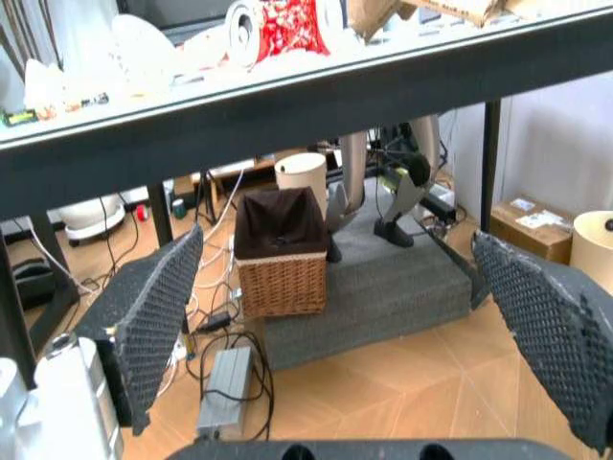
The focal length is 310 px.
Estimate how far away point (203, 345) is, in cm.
125.3
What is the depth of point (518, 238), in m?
1.164
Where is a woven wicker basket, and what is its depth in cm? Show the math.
Location: (283, 285)
Endpoints: (241, 288), (324, 282)
Size in the image = sqrt((324 - 241)^2 + (288 - 282)^2) = 83 px
True size ≈ 28.9 cm
Depth = focal length * true size / size in the image = 310 * 28.9 / 83 = 107.9 cm
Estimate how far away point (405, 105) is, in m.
0.265
